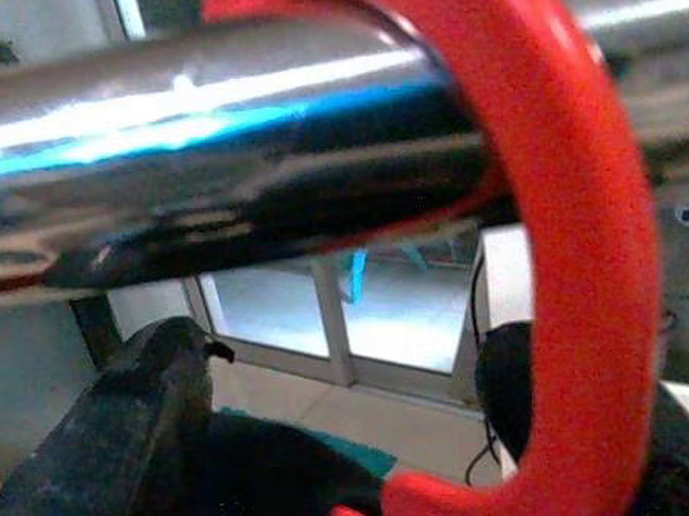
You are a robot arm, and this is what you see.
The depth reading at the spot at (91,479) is 5.8 cm.
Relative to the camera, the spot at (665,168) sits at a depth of 6.4 cm.
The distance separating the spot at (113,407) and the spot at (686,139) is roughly 6.5 cm.
